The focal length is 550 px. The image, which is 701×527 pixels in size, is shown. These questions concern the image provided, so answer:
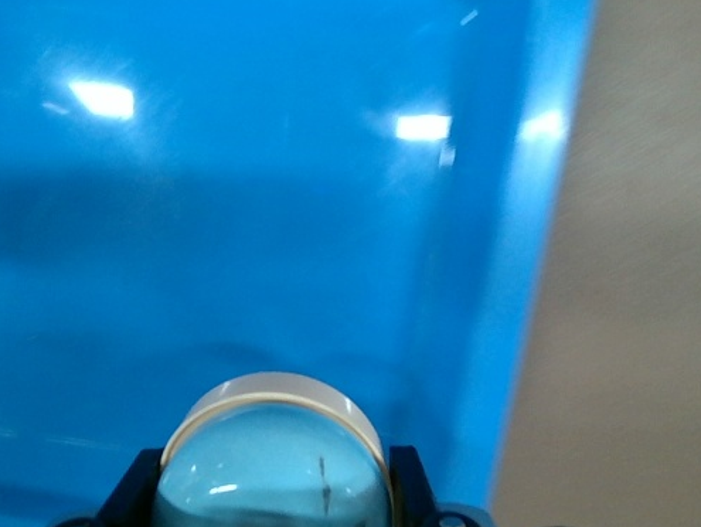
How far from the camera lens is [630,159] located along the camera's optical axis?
7.05 inches

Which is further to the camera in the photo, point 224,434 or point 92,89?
point 92,89

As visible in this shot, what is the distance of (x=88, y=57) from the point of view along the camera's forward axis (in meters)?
0.170

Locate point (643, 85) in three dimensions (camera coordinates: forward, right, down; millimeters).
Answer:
(176, 90, -55)

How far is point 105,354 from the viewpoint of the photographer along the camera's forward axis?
0.610 feet

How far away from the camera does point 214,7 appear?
6.62 inches

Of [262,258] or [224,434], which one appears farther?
[262,258]

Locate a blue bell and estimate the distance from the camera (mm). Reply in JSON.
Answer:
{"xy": [275, 503], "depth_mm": 118}

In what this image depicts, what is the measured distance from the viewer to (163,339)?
0.607 ft

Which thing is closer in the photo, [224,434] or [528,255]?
[224,434]

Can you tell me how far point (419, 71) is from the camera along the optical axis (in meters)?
0.171

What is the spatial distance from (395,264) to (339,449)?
0.233 feet

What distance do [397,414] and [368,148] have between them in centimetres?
9.0

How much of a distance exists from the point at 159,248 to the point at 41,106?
6.0cm

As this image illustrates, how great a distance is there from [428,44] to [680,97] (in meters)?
0.080

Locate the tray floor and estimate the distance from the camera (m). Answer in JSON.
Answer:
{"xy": [211, 211], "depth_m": 0.178}

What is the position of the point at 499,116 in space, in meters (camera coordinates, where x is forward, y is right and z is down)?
(0.155, 0.041, -0.041)

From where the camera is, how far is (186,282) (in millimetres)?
182

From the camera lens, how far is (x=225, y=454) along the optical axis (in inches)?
4.85
